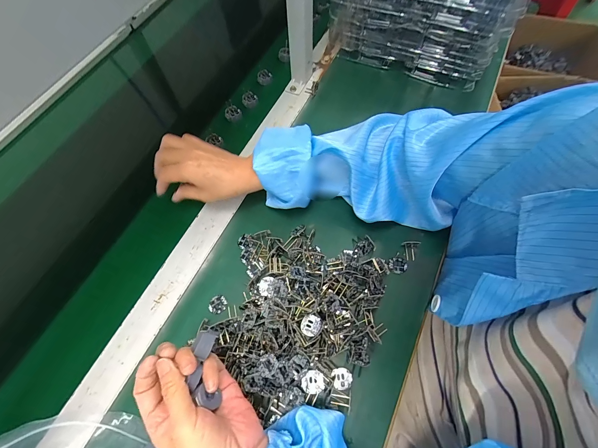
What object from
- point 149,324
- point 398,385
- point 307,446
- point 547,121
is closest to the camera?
point 547,121

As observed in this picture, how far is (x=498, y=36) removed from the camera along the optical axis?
430 mm

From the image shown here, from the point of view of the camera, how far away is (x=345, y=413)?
320mm

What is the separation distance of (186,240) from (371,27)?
47.1cm

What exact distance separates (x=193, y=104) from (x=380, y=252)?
104.9 centimetres

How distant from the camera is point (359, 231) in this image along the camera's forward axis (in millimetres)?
414

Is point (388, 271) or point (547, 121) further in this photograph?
point (388, 271)

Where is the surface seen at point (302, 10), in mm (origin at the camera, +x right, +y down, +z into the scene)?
(5, -313, 418)

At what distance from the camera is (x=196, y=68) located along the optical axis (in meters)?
1.049

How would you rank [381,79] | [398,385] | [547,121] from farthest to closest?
[381,79] > [398,385] > [547,121]

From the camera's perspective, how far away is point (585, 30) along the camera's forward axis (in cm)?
122.9

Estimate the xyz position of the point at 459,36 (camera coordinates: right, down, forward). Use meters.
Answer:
(0.254, -0.297, 0.452)

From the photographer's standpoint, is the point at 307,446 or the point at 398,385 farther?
the point at 398,385

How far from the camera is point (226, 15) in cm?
90.1

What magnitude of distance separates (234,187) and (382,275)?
0.761 feet

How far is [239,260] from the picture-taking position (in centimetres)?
40.3

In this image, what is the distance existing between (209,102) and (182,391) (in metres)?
1.145

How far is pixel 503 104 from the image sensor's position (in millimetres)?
1149

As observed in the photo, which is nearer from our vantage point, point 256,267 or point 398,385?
point 398,385

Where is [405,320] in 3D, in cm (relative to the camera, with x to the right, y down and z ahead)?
(13.4, 12.1, 35.8)

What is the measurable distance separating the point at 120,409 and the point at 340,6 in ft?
2.155

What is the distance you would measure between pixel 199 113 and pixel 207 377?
3.702ft

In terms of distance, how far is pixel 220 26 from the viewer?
93.1 cm
